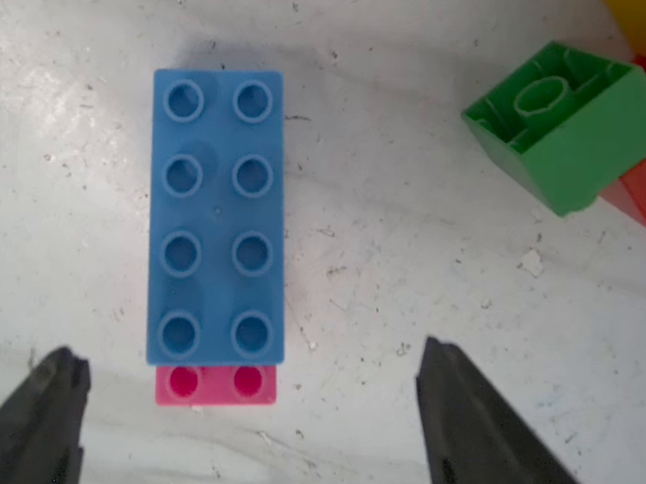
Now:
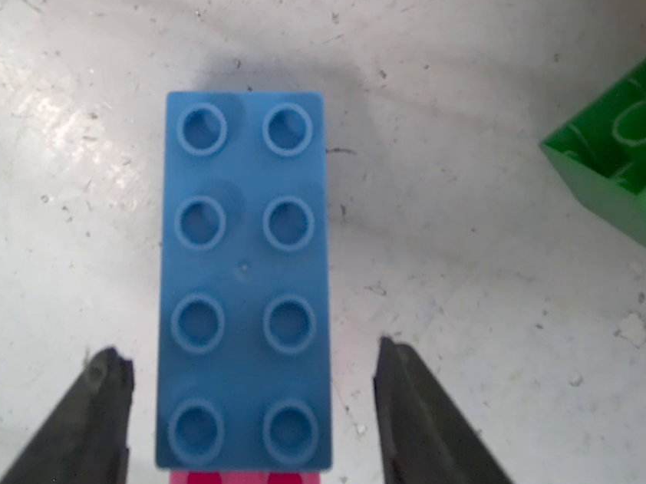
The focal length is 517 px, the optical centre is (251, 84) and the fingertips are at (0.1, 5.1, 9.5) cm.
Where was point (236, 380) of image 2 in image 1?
[210, 296]
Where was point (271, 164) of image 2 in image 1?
[240, 129]
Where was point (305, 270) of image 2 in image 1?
[266, 213]
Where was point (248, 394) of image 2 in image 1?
[219, 307]
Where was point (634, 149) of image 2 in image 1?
[528, 119]
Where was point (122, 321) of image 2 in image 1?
[114, 259]
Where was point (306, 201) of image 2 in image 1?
[267, 158]
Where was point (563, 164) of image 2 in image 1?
[477, 130]
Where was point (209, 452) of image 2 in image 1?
[189, 350]
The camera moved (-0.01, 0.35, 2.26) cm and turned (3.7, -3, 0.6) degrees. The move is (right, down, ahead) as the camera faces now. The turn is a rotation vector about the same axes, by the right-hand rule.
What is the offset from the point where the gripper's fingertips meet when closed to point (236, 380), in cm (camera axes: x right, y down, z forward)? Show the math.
In image 1: (210, 296)
Lens distortion: small
Corrected for the turn = (210, 296) rotated by (-3.7, 3, -0.6) degrees = (239, 336)
Shift in y = 336 - 380 = -44 px
Pixels from centre = 336 - 84 = 252 px
Depth = (focal length × move down - pixels from centre × move ahead) / shift = (517 × 0.35 - 252 × 2.26) / (-44) = (180.95 - 569.52) / (-44) = -388.57 / (-44) = 8.8 cm
Right of the camera ≈ -0.3 cm
Down from the camera ≈ 4.7 cm
From the fingertips = (right, down, depth) - fingertips = (-0.3, 4.7, 8.8) - (0.1, 5.1, 9.5) = (-0.4, -0.4, -0.7) cm
Would the fingertips close on that exact spot? yes
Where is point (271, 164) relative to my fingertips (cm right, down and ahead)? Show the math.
In image 1: (240, 129)
Lens distortion: small
Corrected for the turn = (240, 129) rotated by (-3.7, 3, -0.6) degrees = (268, 163)
Shift in x = 268 - 271 = -3 px, too small to triangulate
Estimated depth ≈ 9.6 cm
Right of the camera = (x - centre x) × depth / focal length = (271 - 251) × 9.6 / 517 = 0.4 cm
Down from the camera = (y - centre y) × depth / focal length = (164 - 84) × 9.6 / 517 = 1.5 cm
From the fingertips = (right, down, depth) - fingertips = (0.4, 1.5, 9.6) - (0.1, 5.1, 9.5) = (0.3, -3.6, 0.1) cm
Would the fingertips close on that exact spot? no
